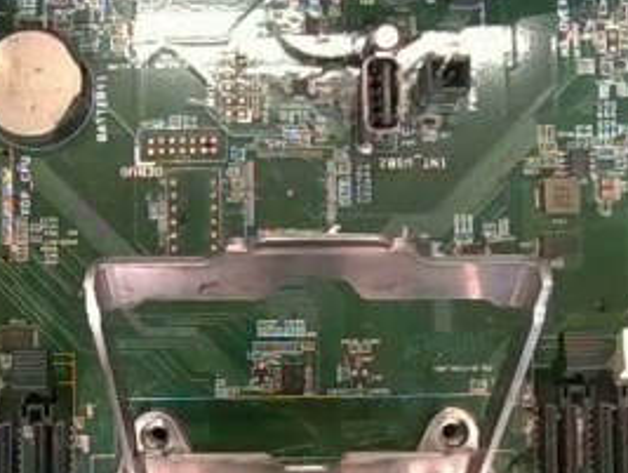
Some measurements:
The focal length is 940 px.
1. depth from camera for the spot at pixel [349, 441]
It's about 0.173 meters away.
2. What's the straight distance from the spot at pixel [186, 20] over to the spot at pixel [144, 123]?
roughly 0.022 meters
3. Give me the range from the camera to the spot at pixel [186, 20].
It's roughly 0.183 meters from the lens.
4. dist the spot at pixel [349, 441] to the spot at pixel [349, 321]?
About 0.023 meters.
5. How far does the camera sit from the spot at pixel [349, 321]?
I'd say 0.176 meters.
6. What's the z-distance of the spot at pixel [144, 123] from the camera?
Roughly 0.180 meters.
